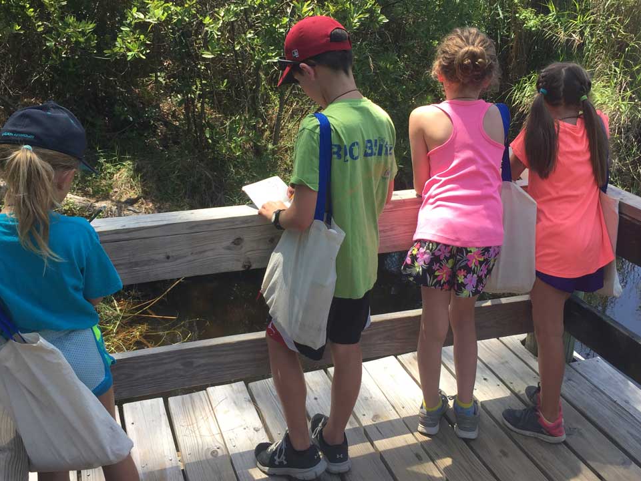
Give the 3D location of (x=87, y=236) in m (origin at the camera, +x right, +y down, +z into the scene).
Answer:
(-0.60, -0.01, 1.80)

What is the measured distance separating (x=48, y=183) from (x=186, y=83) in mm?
4488

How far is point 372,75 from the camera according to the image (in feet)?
19.6

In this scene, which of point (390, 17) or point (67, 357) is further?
point (390, 17)

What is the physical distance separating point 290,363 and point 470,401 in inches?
30.6

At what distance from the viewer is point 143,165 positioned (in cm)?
620

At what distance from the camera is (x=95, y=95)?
21.5 ft

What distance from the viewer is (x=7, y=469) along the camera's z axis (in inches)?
75.1

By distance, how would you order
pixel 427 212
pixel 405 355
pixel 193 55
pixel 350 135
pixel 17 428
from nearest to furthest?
pixel 17 428 → pixel 350 135 → pixel 427 212 → pixel 405 355 → pixel 193 55

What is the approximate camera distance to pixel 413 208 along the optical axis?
102 inches

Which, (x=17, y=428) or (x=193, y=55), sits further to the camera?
(x=193, y=55)

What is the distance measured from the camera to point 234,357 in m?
2.60

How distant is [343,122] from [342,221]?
0.30 meters

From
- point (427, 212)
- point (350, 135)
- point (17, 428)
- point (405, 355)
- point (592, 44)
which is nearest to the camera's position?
point (17, 428)

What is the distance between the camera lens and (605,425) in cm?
282

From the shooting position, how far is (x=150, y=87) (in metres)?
6.70

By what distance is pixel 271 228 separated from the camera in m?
2.43

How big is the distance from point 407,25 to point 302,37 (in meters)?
4.52

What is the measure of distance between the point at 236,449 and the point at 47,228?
130 cm

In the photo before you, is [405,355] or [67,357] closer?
[67,357]

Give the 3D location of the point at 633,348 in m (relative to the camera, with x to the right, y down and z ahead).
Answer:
(1.17, 0.40, 2.67)

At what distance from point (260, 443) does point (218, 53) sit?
337 cm

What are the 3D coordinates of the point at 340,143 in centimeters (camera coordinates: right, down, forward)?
(6, -28, 205)
